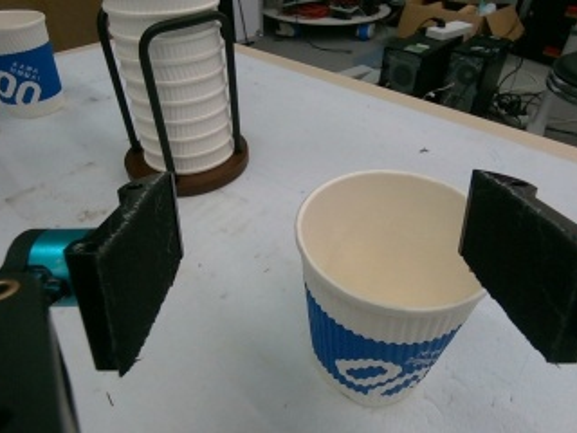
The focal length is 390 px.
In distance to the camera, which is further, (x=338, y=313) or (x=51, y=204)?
(x=51, y=204)

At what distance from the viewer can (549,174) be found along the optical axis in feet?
1.107

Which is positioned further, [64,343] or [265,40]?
[265,40]

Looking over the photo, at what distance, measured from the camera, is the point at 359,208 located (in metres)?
0.186

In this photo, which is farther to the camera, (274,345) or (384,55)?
(384,55)

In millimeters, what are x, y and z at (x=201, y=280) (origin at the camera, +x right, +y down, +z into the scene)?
(-55, 40, 247)

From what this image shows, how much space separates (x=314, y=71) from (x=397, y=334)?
0.458m

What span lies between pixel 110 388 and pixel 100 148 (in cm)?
24.9

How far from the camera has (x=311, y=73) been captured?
0.524 metres

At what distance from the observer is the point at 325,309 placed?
147 millimetres

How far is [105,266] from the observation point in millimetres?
69

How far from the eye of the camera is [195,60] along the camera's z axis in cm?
26.9

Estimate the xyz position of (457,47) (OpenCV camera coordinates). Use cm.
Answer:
(69.1, -69.1, 159.2)

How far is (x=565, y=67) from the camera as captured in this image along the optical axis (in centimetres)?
87.3

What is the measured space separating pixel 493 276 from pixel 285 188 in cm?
23.6

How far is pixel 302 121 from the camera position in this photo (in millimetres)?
413

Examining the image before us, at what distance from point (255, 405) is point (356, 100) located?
363 millimetres
